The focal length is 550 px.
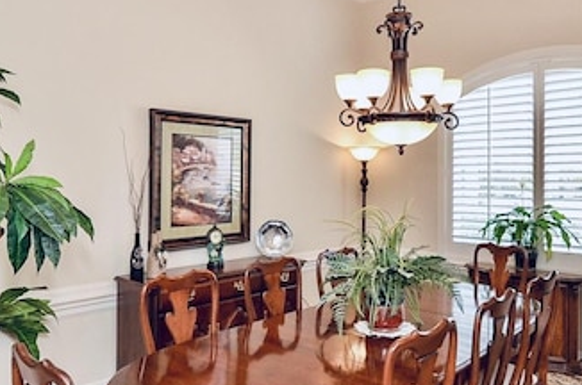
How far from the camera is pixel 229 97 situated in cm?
451

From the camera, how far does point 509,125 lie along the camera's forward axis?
4483mm

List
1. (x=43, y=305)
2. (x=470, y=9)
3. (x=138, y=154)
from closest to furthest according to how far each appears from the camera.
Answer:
1. (x=43, y=305)
2. (x=138, y=154)
3. (x=470, y=9)

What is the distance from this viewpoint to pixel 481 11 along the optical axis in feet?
15.5

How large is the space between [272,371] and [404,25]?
1935 mm

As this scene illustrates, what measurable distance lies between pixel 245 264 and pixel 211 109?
125 centimetres

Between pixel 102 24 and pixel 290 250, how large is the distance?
2321mm

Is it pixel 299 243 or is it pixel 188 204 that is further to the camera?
pixel 299 243

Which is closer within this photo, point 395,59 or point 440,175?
point 395,59

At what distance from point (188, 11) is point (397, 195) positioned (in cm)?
256

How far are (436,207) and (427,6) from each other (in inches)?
75.3

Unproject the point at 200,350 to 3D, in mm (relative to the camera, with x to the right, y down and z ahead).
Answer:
(-381, 682, 2410)

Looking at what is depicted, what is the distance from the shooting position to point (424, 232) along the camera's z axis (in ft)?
16.7

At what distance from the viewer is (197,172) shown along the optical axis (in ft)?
13.9

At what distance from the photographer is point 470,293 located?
3.45 metres

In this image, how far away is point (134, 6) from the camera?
3.94 meters

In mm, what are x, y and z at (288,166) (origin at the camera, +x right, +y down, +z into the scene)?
(-11, -234, 4984)

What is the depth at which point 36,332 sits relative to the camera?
9.28ft

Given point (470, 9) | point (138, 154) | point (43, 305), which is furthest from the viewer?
point (470, 9)

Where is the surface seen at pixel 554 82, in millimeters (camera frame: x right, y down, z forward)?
(2107, -877, 4209)

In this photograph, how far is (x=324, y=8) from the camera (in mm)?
5306

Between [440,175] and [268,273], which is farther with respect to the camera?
[440,175]

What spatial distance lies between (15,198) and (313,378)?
61.7 inches
